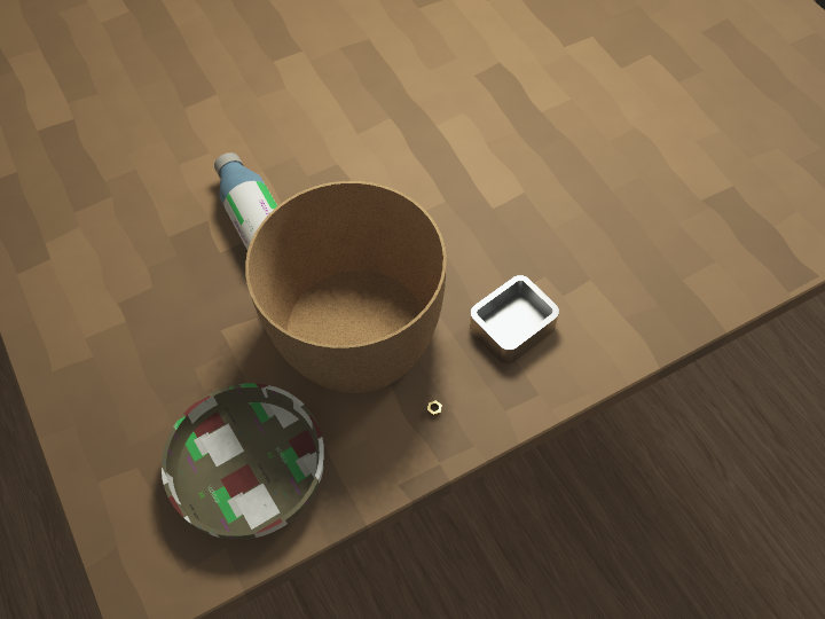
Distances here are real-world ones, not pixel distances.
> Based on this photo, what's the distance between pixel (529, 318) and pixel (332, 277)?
about 0.212 meters
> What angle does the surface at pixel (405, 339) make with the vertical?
about 1°
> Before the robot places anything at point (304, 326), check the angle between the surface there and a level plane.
about 0°
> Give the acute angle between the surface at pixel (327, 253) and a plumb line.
about 14°
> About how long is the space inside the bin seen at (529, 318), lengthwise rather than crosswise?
about 0.063 meters
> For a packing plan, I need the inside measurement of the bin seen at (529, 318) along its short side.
about 0.050 meters
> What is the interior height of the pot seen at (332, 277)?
about 0.125 meters
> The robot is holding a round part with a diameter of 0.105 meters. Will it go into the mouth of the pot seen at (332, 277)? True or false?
true
